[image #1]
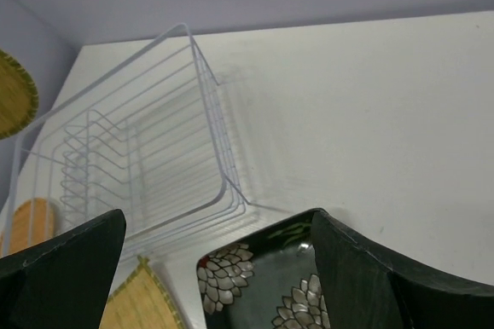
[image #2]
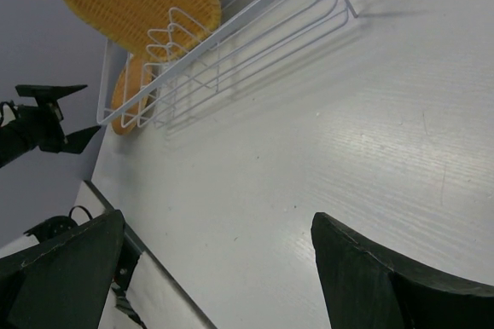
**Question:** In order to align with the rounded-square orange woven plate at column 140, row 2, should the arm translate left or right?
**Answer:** Left for the rounded-square orange woven plate at column 140, row 2.

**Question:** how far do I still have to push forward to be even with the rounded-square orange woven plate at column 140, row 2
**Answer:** I'd say 40.6 cm.

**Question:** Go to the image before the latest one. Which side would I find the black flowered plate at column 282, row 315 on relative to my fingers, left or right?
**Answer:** Going by the photo, right.

